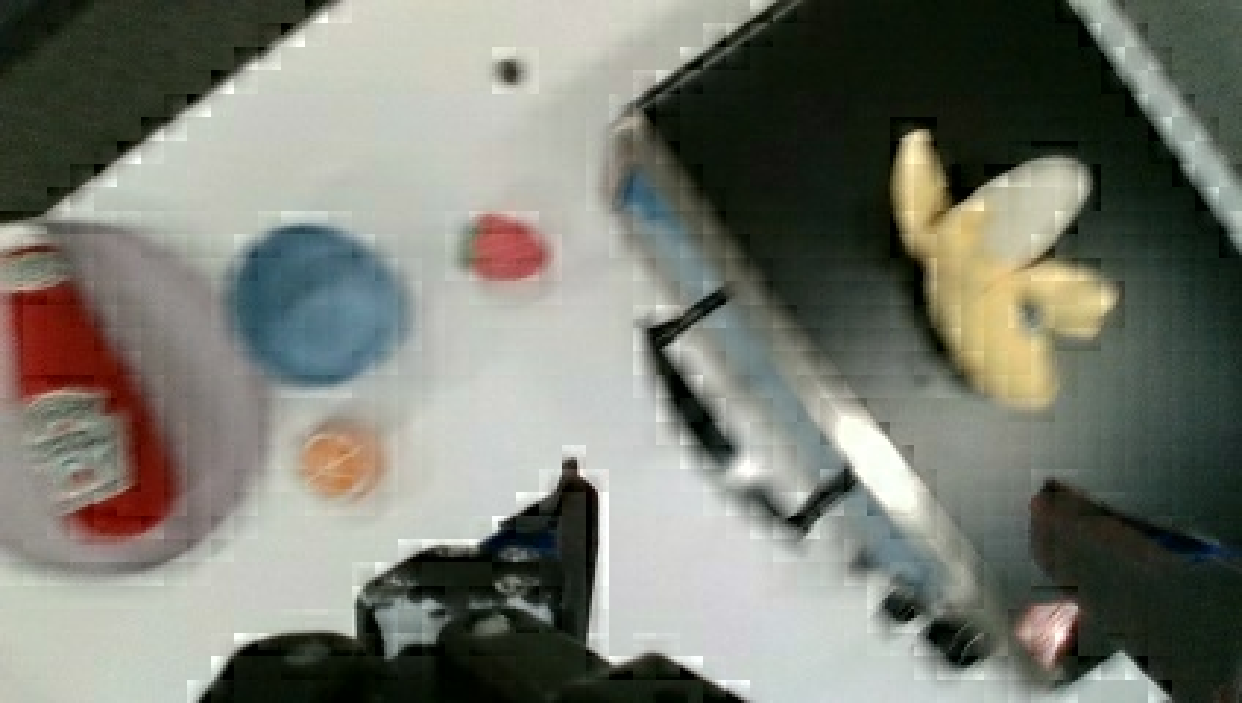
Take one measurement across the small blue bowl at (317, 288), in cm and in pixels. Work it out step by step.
Physical size ≈ 10.5 cm
Opposite edges: (254, 246), (372, 364)
Size in pixels = √((372 - 254)² + (364 - 246)²) = 167 px
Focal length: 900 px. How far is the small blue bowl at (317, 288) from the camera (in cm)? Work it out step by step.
Depth = focal length × physical size / size in pixels = 900 × 10.5 / 167 = 56.6 cm
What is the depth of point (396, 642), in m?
0.102
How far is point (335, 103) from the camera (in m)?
0.595
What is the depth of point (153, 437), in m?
0.579
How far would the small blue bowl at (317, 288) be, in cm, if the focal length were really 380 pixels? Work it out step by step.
Depth = focal length × physical size / size in pixels = 380 × 10.5 / 167 = 23.9 cm
